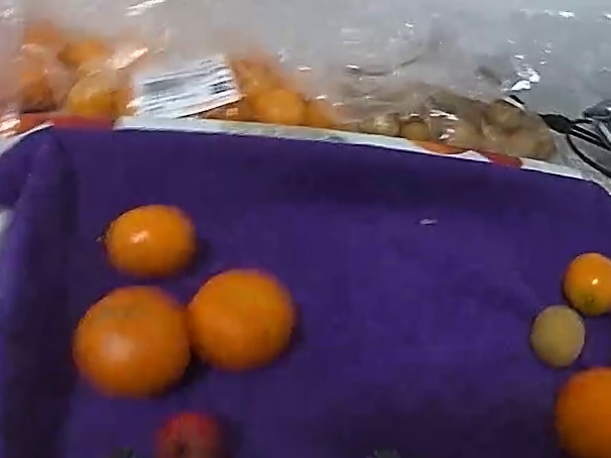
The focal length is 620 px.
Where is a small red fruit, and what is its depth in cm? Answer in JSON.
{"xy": [190, 443], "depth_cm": 19.5}
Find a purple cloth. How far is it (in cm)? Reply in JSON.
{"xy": [364, 234], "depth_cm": 31.4}
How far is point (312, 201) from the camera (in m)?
0.314
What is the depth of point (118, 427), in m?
0.214
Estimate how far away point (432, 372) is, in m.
0.258
